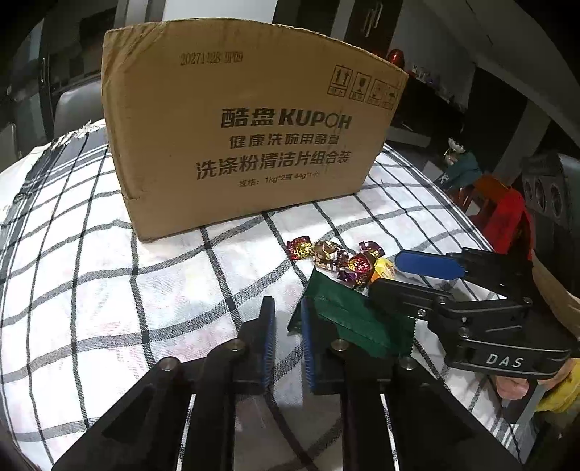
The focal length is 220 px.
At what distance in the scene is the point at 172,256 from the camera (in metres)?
0.15

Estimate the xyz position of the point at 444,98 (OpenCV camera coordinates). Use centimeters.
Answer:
(253.8, -239.8, 232.1)

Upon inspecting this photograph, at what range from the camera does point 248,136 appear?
126 millimetres

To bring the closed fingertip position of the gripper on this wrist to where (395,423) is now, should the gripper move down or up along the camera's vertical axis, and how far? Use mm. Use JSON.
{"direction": "down", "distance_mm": 25}

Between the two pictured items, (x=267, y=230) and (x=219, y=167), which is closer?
(x=219, y=167)

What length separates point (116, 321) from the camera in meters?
0.11

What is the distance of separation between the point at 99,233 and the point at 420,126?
144.69 inches

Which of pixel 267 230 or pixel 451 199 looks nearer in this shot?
pixel 267 230

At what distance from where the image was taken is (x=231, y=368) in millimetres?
66

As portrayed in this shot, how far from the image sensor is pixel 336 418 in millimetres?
99

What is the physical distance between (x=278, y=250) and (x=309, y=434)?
131mm

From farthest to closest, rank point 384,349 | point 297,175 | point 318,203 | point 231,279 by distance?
point 318,203, point 297,175, point 231,279, point 384,349

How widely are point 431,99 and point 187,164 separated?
12.149 feet

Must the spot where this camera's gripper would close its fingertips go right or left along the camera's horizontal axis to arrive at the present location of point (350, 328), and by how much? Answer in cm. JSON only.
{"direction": "right", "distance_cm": 3.9}

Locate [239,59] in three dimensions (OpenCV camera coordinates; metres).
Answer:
(-0.025, -0.097, 0.084)

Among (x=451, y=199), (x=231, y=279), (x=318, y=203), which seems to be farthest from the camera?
(x=451, y=199)

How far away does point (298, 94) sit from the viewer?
0.12 metres

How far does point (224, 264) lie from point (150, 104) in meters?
0.12

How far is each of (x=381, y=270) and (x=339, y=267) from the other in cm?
3.1

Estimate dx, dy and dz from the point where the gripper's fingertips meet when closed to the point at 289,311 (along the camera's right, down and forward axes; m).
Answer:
(0.002, 0.007, 0.010)

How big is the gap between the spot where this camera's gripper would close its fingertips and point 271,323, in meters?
0.04

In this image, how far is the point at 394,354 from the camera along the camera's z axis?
0.12m

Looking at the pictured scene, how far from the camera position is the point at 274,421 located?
0.09m

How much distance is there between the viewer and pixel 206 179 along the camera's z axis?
5.34 inches

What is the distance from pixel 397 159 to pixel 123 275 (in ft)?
1.48

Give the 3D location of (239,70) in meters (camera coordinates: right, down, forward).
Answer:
(-0.026, -0.093, 0.089)

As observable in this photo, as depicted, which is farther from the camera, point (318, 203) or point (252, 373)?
point (318, 203)
